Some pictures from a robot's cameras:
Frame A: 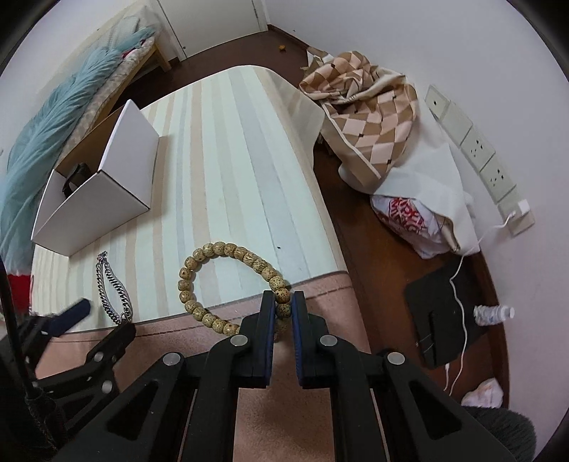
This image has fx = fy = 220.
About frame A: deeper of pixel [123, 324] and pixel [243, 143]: Pixel [243, 143]
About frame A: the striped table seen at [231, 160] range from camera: 7 in
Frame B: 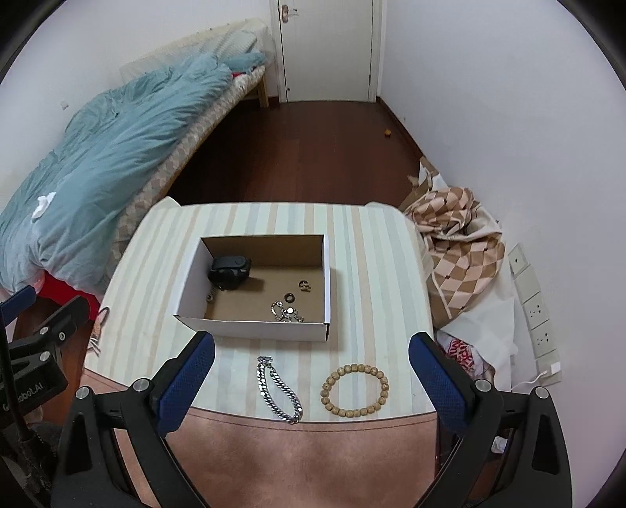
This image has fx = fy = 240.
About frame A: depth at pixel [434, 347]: 17 in
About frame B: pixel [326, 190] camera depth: 45 in
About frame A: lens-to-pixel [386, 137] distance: 18 in
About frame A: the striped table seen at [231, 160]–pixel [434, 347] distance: 24 in
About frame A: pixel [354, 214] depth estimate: 24 in
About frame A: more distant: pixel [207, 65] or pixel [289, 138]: Pixel [207, 65]
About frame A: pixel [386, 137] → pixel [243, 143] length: 17 in
